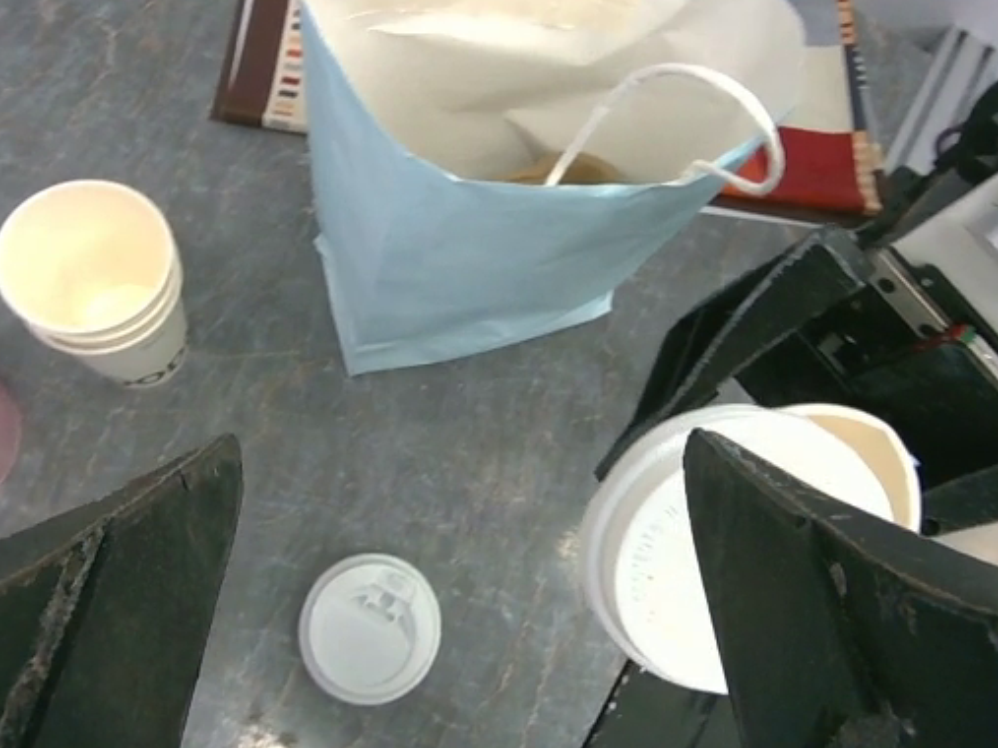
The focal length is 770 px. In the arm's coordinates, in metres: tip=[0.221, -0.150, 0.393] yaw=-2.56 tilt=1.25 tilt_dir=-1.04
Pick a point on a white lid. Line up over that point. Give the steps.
White lid: at (371, 613)
Spot straight below the gripper: (395, 588)
Offset right in the image ≈ -0.015 m
Offset up in the image ≈ -0.015 m
Image right, in the arm's axes = (cos(yaw), sin(yaw)) = (cos(-2.56), sin(-2.56)) = (-0.836, -0.549)
Image up, in the arm's axes = (-sin(yaw), cos(yaw)) = (0.549, -0.836)
Move = offset right * image right + offset up * image up = -0.015 * (-0.836, -0.549) + (-0.015) * (0.549, -0.836) = (0.004, 0.021) m
Goal = tip + move = (0.221, -0.150) + (0.004, 0.021) = (0.225, -0.129) m
Distance to move = sqrt(0.004^2 + 0.021^2) = 0.021 m
Lined up before the move (within 0.02 m)? 0.021 >= 0.02, so no
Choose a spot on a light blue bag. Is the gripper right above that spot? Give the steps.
Light blue bag: at (449, 264)
Spot straight below the gripper: (395, 588)
Offset right in the image ≈ 0.018 m
Offset up in the image ≈ 0.142 m
Image right, in the arm's axes = (cos(yaw), sin(yaw)) = (cos(-2.56), sin(-2.56)) = (-0.836, -0.549)
Image up, in the arm's axes = (-sin(yaw), cos(yaw)) = (0.549, -0.836)
Move = offset right * image right + offset up * image up = 0.018 * (-0.836, -0.549) + 0.142 * (0.549, -0.836) = (0.063, -0.129) m
Goal = tip + move = (0.221, -0.150) + (0.063, -0.129) = (0.284, -0.279) m
Distance to move = sqrt(0.063^2 + (-0.129)^2) = 0.144 m
Lined up (within 0.02 m)? 0.144 >= 0.02, so no
